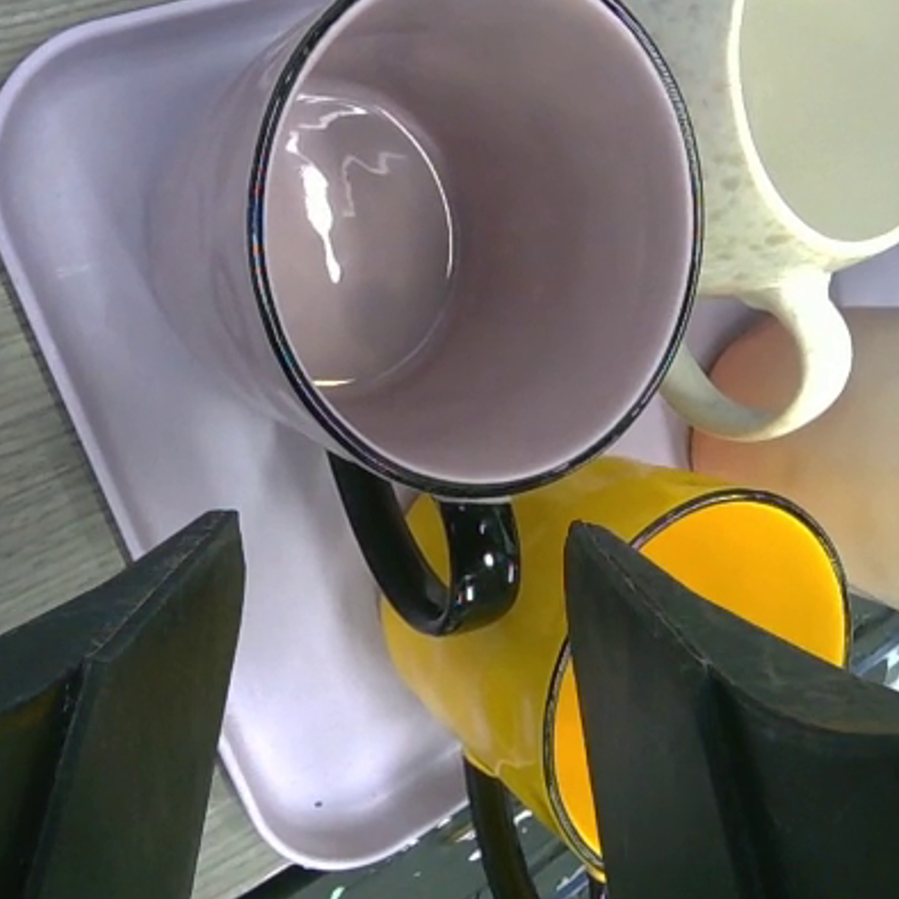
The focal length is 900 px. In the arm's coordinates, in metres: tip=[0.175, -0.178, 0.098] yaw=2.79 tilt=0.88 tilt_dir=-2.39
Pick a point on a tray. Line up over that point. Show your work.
Tray: pixel (345, 770)
Where the gripper would land: (244, 462)
Offset right in the image ≈ 0.029 m
Offset up in the image ≈ -0.090 m
Image right, in the arm's axes = (cos(yaw), sin(yaw)) = (cos(2.79), sin(2.79)) = (-0.939, 0.344)
Image up, in the arm's axes = (-sin(yaw), cos(yaw)) = (-0.344, -0.939)
Move = offset right * image right + offset up * image up = 0.029 * (-0.939, 0.344) + (-0.090) * (-0.344, -0.939) = (0.004, 0.094) m
Target = tip + move = (0.175, -0.178) + (0.004, 0.094) = (0.179, -0.084) m
Length of the move = sqrt(0.004^2 + 0.094^2) = 0.094 m
Already lined up (within 0.02 m)? 0.094 >= 0.02, so no
